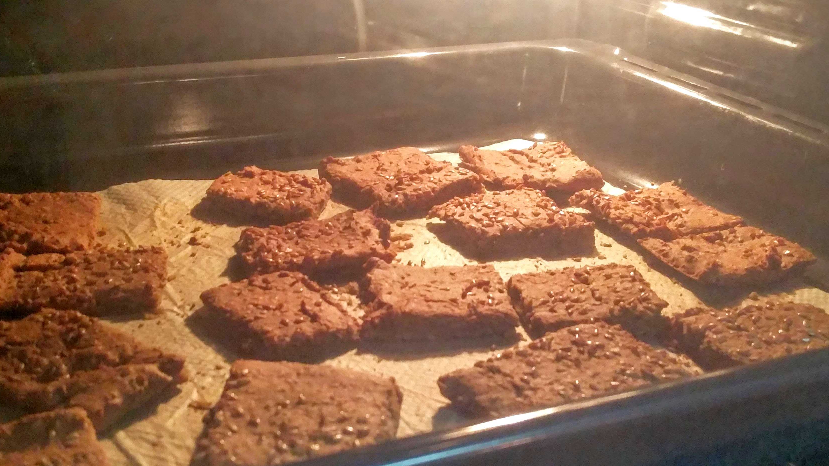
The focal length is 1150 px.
> From the camera, how far is the seeded cracker at column 561, row 372? [mm] A rough figure will do.
346
> The seeded cracker at column 561, row 372 — how long is it? [mm] A rough figure will do.
75
